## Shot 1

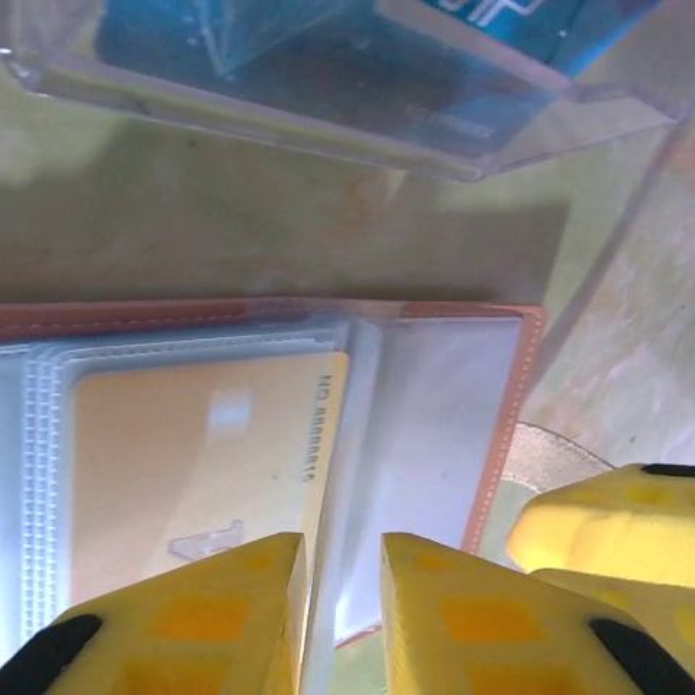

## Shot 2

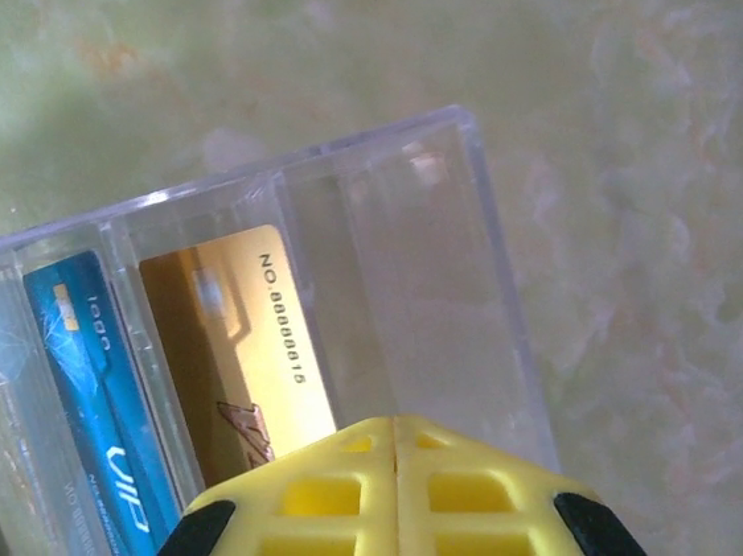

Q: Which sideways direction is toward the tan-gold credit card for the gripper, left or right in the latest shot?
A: left
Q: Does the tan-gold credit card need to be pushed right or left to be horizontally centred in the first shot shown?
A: right
